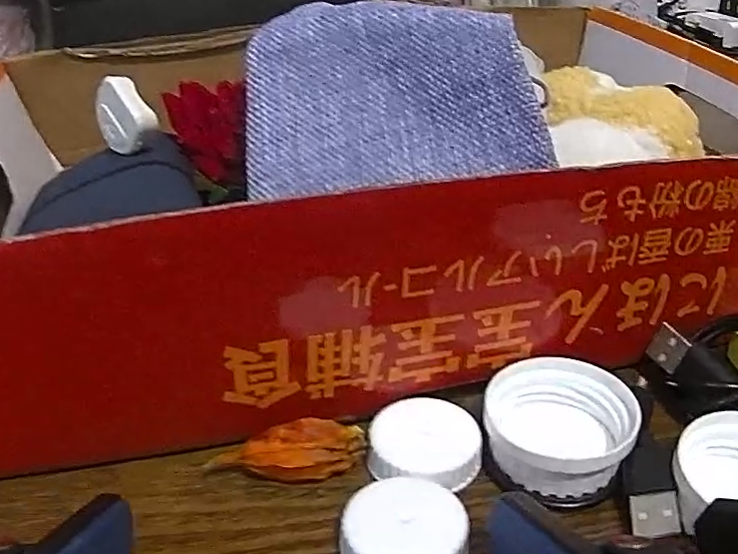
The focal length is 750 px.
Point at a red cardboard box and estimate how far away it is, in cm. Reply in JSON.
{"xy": [369, 343], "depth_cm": 18.5}
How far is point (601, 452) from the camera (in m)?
0.170
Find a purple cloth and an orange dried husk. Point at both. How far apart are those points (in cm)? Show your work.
Purple cloth: at (389, 104), depth ≈ 22.2 cm
Orange dried husk: at (294, 450), depth ≈ 18.3 cm
Offset in the image plane ≈ 10.3 cm
Depth offset = 22.2 - 18.3 = 3.9 cm
Distance = √(offset in the image plane² + depth offset²) = √(10.3² + 3.9²) = 11.0 cm
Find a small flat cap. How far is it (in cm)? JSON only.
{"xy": [404, 538], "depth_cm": 15.8}
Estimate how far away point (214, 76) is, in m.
0.358
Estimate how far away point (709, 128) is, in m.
0.295
